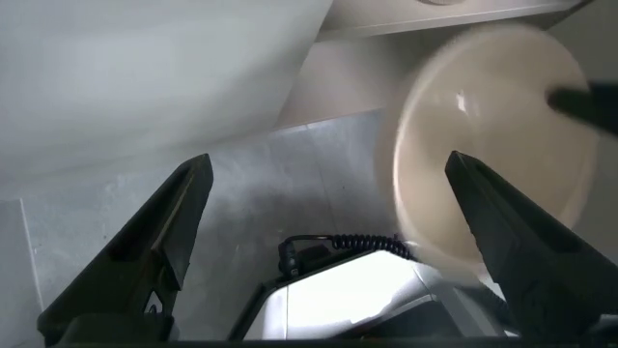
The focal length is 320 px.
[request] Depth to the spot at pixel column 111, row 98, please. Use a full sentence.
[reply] From where the picture was taken, the spot at pixel column 111, row 98 is about 25.0 centimetres away.
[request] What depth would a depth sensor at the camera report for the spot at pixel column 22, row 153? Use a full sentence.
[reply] The estimated depth of the spot at pixel column 22, row 153 from the camera is 29.6 centimetres.
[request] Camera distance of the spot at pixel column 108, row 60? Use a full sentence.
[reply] The distance from the camera to the spot at pixel column 108, row 60 comes out to 20.2 centimetres.
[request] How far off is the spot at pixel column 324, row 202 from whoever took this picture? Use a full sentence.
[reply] The z-distance from the camera to the spot at pixel column 324, row 202 is 69.7 centimetres.
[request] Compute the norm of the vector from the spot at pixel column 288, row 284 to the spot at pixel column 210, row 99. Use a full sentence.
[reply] The distance separating the spot at pixel column 288, row 284 and the spot at pixel column 210, row 99 is roughly 26.0 centimetres.
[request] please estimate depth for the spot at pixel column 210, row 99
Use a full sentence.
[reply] The distance between the lens and the spot at pixel column 210, row 99 is 31.6 centimetres.
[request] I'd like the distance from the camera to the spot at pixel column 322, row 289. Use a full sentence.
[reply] The distance from the camera to the spot at pixel column 322, row 289 comes out to 44.4 centimetres.
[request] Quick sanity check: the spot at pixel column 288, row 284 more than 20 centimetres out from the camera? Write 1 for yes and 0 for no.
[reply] 1
